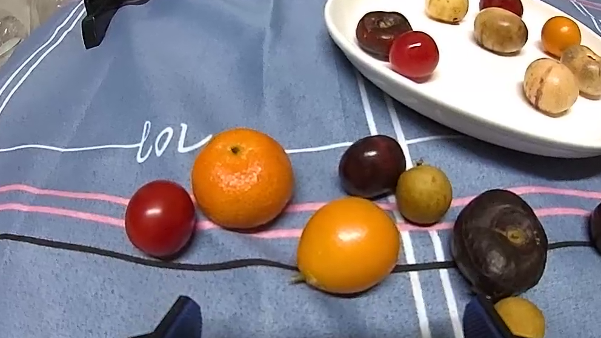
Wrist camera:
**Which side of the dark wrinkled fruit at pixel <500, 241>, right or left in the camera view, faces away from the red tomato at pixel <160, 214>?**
right

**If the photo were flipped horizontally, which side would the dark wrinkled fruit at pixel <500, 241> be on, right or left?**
left

